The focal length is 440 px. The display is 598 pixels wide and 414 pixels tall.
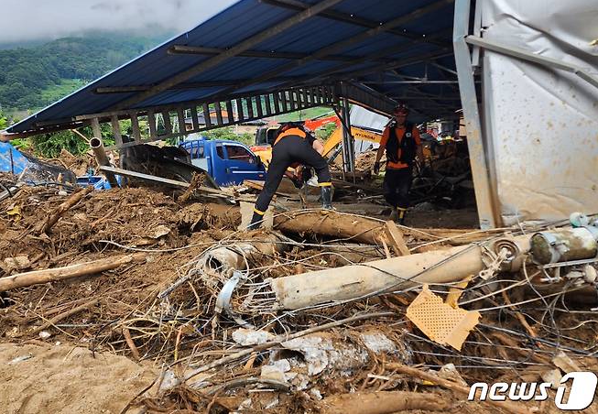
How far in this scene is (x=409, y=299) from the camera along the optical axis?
3442 millimetres

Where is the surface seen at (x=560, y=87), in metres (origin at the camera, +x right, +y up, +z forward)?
(2.27, 1.03, 3.78)

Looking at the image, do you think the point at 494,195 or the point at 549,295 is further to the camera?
the point at 494,195

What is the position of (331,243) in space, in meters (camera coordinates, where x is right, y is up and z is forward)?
(0.36, -0.40, 4.87)

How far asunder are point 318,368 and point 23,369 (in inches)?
90.9

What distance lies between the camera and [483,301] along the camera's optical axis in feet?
11.4

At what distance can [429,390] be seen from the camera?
8.97 feet

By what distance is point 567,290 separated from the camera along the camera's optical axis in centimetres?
332

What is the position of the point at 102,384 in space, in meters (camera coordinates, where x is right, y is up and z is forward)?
(-1.35, -1.21, 3.00)

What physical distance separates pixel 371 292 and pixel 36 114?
20.0 ft

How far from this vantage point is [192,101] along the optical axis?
943 cm

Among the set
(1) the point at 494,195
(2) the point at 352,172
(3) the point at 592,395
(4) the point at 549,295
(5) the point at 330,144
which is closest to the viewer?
(3) the point at 592,395

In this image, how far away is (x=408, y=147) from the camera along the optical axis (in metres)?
7.12

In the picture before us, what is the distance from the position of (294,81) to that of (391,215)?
4359mm

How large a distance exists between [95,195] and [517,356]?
5793 mm

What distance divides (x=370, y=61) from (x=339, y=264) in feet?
21.1

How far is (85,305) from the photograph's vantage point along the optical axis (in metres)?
4.12

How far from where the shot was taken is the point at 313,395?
2539 mm

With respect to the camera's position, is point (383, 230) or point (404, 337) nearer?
point (404, 337)

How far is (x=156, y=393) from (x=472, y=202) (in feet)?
25.1

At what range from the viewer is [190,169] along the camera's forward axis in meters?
9.25

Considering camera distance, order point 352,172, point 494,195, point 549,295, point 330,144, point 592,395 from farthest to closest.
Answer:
point 330,144 > point 352,172 > point 494,195 > point 549,295 > point 592,395

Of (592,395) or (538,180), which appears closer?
(592,395)
